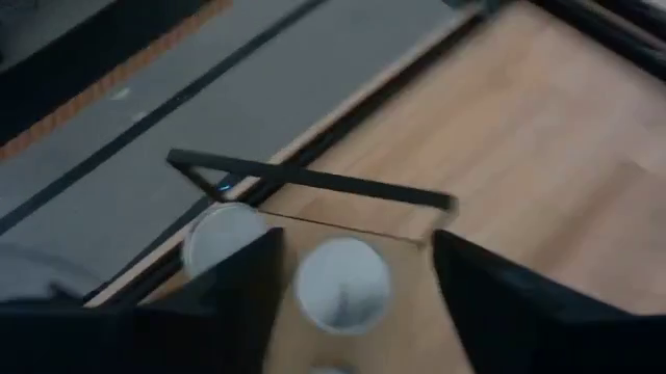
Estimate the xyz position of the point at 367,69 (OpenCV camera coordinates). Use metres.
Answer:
(0.146, -0.545, 1.510)

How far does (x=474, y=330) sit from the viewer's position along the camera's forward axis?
0.276ft

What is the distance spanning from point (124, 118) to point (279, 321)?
1.601 meters

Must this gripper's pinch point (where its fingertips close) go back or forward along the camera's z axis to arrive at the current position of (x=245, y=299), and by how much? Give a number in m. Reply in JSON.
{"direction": "back", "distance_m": 0.040}

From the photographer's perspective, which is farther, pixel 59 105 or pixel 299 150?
pixel 59 105

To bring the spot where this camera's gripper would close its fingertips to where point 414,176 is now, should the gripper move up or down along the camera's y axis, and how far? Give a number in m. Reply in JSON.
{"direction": "up", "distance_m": 0.036}

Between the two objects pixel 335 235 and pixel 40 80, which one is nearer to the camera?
pixel 335 235

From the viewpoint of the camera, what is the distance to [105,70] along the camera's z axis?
1.656 meters

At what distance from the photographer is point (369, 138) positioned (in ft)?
1.404

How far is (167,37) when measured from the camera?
5.538 feet

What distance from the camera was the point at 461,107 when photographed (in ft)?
1.413

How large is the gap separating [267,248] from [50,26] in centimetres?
245.5

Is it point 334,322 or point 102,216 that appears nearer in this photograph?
point 334,322

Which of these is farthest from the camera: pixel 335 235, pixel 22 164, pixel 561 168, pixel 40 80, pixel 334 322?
pixel 40 80

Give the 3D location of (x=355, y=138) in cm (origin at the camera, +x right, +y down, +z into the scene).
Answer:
(2.6, -6.6, 43.0)

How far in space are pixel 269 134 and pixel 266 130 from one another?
23mm

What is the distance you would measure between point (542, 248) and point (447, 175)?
0.127m

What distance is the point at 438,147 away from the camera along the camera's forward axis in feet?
1.359

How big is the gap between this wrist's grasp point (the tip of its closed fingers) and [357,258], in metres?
0.129

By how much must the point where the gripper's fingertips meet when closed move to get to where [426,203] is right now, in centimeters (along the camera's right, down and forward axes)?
(4.5, -1.1, 9.5)

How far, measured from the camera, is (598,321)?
1.97 inches

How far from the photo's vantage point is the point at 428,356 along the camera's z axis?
13.19 inches

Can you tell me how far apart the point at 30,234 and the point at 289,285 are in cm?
165.2

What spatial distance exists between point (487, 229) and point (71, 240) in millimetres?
1624

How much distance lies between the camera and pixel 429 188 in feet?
1.302

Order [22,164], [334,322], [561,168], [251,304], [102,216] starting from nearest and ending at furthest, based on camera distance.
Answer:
[251,304]
[334,322]
[561,168]
[102,216]
[22,164]

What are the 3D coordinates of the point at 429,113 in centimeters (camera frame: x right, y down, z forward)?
(12.1, -9.9, 43.2)
